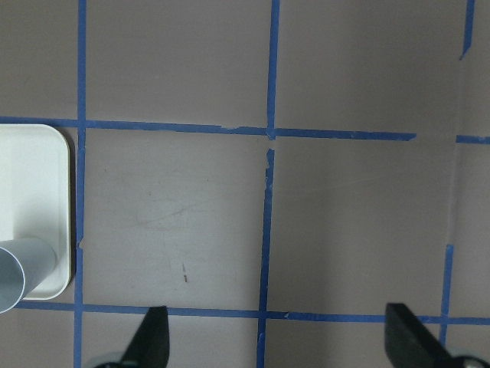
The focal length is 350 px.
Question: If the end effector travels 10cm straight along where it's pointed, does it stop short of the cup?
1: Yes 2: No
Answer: 1

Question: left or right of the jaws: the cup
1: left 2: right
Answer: 1

